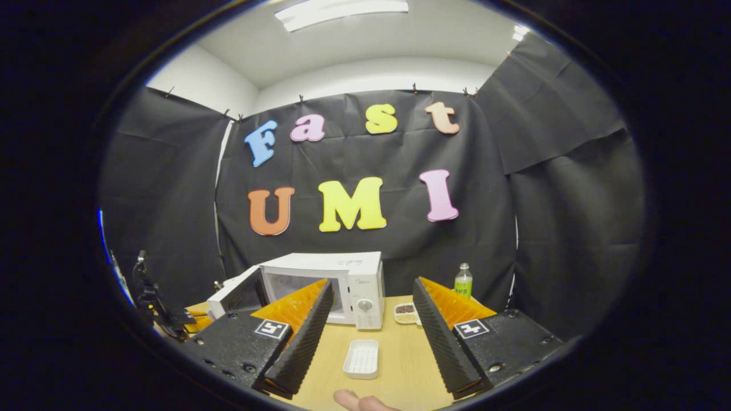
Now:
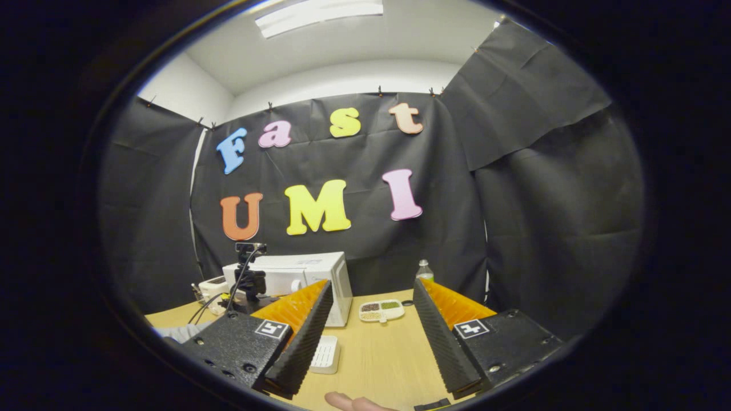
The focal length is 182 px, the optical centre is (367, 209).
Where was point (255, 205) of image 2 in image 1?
[286, 199]
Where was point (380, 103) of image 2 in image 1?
[416, 100]
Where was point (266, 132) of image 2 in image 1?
[298, 125]
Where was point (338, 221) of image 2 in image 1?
[374, 220]
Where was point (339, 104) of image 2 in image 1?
[374, 99]
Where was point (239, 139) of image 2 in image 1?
[268, 132]
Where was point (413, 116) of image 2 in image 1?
[450, 116]
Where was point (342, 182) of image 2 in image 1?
[379, 180]
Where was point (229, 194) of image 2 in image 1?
[257, 188]
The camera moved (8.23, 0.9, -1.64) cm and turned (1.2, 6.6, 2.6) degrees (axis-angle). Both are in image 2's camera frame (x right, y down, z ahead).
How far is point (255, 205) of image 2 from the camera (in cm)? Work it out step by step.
Match in image 1: (286, 199)
Lens distortion: too large to triangulate
Depth ≈ 88.6 cm
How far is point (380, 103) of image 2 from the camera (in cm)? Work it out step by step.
Match in image 1: (416, 100)
Lens distortion: too large to triangulate
Depth ≈ 101.8 cm
